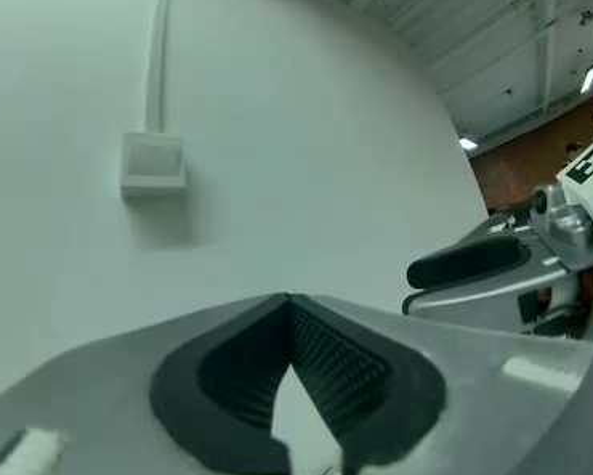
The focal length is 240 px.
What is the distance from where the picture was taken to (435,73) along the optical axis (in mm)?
1975

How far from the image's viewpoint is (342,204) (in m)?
0.548

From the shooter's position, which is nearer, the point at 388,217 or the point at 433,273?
the point at 433,273

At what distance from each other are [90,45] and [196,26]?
23.9 cm

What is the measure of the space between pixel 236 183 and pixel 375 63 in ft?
3.294

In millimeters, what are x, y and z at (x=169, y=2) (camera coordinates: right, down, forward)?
(-291, -509, 337)

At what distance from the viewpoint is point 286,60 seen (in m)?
0.531

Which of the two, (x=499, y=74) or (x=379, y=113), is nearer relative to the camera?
(x=379, y=113)

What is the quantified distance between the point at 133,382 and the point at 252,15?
2.583 ft

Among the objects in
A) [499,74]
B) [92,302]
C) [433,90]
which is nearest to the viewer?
[92,302]

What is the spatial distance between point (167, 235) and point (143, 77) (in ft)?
0.901

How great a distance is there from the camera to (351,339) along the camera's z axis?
7.4 cm

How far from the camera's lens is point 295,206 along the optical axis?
1.522 ft

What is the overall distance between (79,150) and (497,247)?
48.3 cm

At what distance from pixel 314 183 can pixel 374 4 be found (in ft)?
5.237

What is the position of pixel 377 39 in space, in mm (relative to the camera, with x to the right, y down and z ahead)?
(491, -1108, 1056)

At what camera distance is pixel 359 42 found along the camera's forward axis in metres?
0.874

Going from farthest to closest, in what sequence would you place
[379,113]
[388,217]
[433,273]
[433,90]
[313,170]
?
[433,90], [379,113], [388,217], [313,170], [433,273]

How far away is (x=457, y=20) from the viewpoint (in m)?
1.267

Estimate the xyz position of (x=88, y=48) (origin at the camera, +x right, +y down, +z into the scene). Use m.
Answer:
(-0.357, -0.295, 0.246)

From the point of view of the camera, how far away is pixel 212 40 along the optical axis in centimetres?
39.9

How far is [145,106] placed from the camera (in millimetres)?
307
